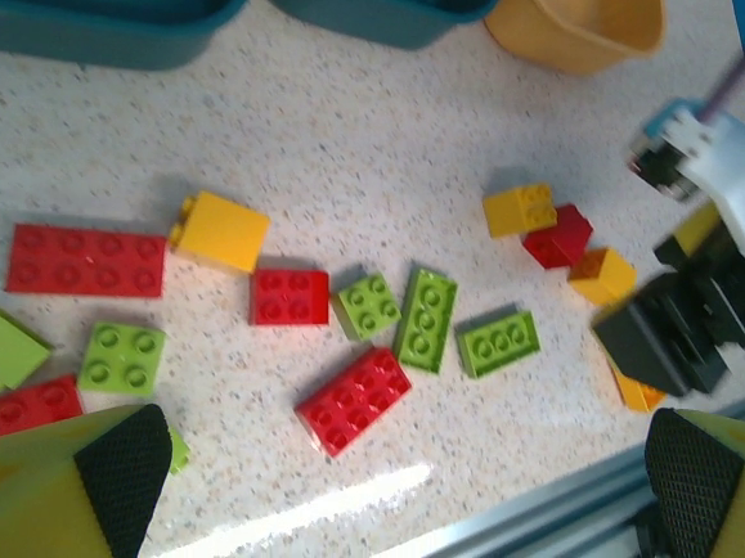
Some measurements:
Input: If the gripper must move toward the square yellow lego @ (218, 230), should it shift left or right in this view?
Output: left
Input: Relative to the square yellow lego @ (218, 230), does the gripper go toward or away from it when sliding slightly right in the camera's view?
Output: away from
